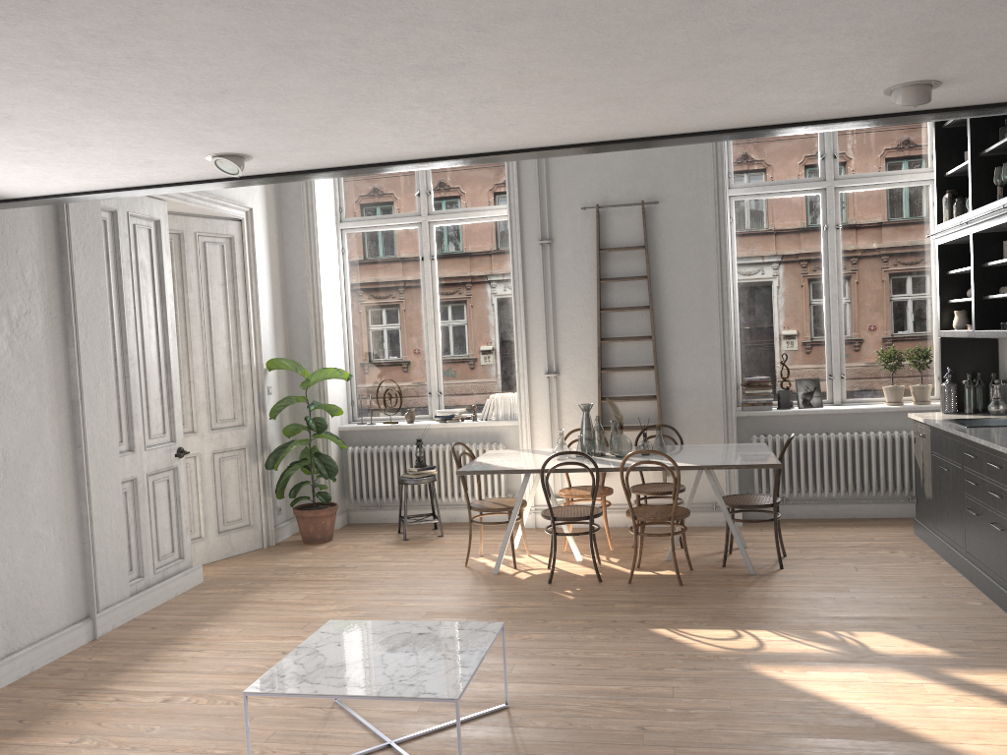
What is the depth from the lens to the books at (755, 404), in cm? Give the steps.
Edges: (741, 403), (773, 403)
Real size across the line of sight: about 27.9 cm
Apparent size = 773 - 741 = 32 px
Focal length: about 870 px
Depth = focal length * real size / apparent size = 870 * 27.9 / 32 = 758.5 cm
